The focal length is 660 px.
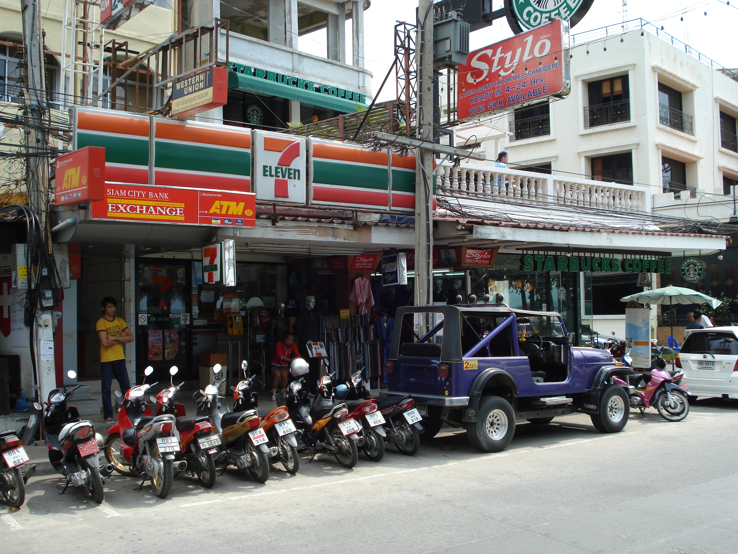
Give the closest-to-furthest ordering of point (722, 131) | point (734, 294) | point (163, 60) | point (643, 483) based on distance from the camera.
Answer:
1. point (643, 483)
2. point (163, 60)
3. point (734, 294)
4. point (722, 131)

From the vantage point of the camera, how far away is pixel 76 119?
905 centimetres

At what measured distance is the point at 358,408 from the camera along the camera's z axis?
8266 millimetres

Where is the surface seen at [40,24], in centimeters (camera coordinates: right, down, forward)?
(-451, -346, 899)

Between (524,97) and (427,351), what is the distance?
497 centimetres

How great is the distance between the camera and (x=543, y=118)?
90.3 feet

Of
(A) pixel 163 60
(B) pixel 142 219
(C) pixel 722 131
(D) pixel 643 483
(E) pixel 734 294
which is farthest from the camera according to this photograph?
(C) pixel 722 131

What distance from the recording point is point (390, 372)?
955 centimetres

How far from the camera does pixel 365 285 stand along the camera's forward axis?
44.8 ft

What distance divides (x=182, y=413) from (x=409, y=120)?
614 cm

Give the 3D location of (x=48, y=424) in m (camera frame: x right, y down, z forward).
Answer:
(-3.68, 1.69, 7.53)

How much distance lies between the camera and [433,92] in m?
11.3

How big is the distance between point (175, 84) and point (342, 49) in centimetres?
912

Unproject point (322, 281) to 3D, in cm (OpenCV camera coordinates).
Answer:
(-101, 10, 1419)

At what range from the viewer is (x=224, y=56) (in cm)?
1606

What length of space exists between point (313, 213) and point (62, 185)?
4.18 meters

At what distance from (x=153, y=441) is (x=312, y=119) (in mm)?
12404

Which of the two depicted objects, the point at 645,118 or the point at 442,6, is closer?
the point at 442,6

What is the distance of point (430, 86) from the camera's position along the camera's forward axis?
36.6 ft

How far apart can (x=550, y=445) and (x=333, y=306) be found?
5.98 meters

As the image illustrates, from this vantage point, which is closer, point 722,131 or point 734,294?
point 734,294

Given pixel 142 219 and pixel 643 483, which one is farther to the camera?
pixel 142 219

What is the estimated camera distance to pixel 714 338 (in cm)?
1271
